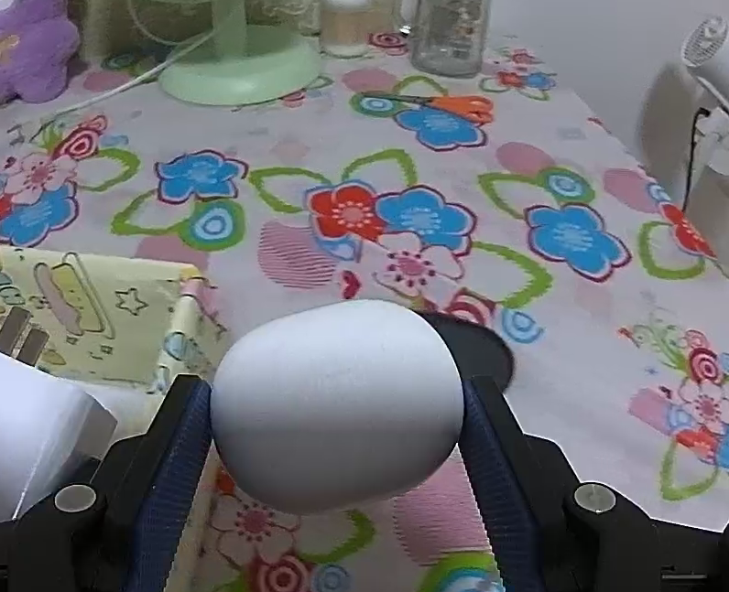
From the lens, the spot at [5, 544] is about 69 mm away.
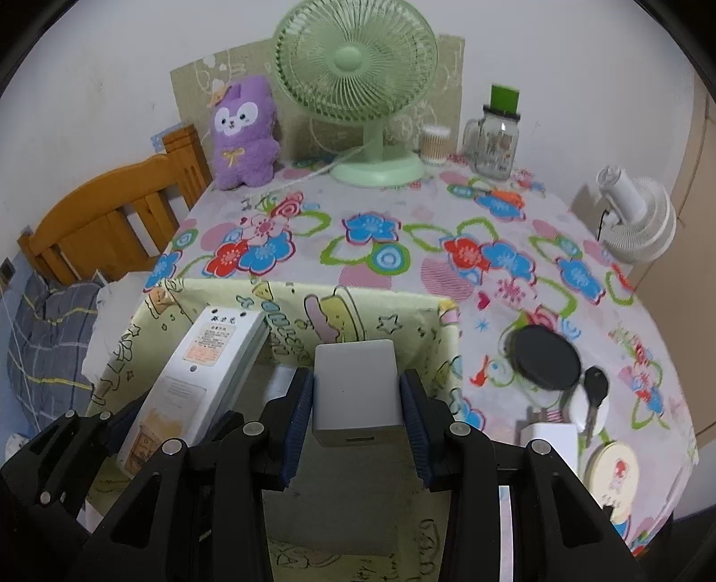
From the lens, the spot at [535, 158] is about 542 mm away.
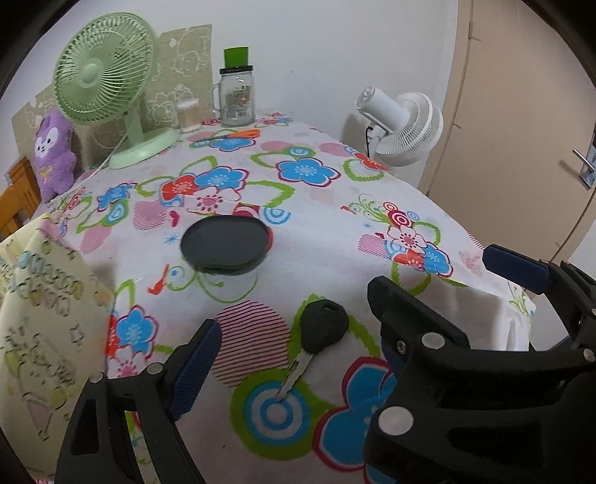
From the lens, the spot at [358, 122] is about 718 mm away.
